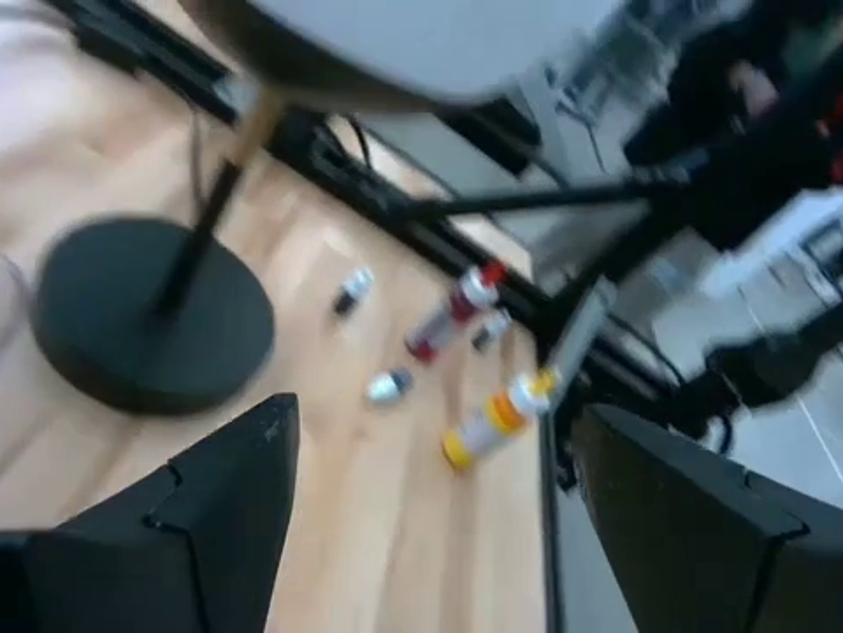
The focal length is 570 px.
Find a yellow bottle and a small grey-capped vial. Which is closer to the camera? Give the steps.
Yellow bottle: pixel (517, 405), depth ≈ 42.3 cm
Small grey-capped vial: pixel (357, 283), depth ≈ 48.9 cm
Depths: 42.3 < 48.9
Answer: yellow bottle
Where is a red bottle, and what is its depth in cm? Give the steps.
Location: (475, 296)
Edge pixels: (413, 355), (502, 266)
Span in pixels = √((502 - 413)² + (355 - 266)²) = 126 px
Physical span ≈ 11.5 cm
Depth = focal length · physical span / span in pixels = 570 · 11.5 / 126 = 52.0 cm
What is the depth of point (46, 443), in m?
0.300
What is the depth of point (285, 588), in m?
0.326
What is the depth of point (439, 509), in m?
0.428
